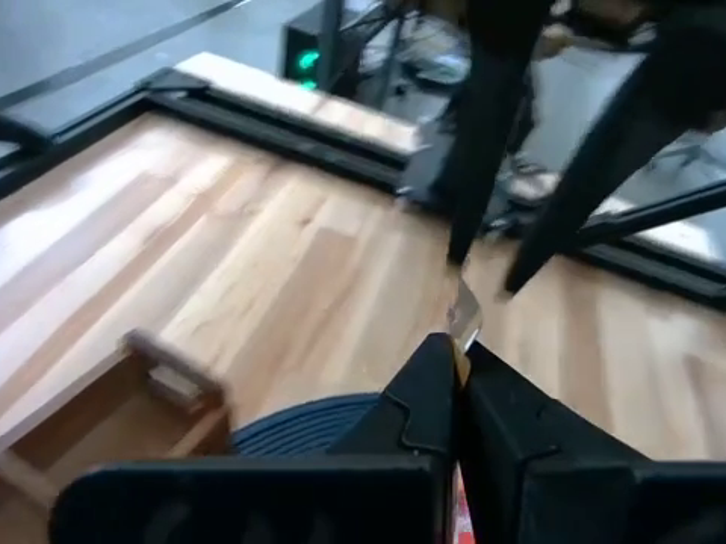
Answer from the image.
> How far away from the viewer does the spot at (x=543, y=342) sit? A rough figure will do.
It's 434 mm away.
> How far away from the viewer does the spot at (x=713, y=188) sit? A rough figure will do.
It's 449 mm away.
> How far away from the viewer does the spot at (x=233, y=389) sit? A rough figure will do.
It's 349 mm away.
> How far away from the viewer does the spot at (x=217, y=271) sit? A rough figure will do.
It's 426 mm away.
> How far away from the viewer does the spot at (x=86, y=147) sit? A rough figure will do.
It's 511 mm away.
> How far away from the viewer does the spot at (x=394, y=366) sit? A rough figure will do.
It's 385 mm away.
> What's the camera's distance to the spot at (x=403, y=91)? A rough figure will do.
That's 2384 mm.
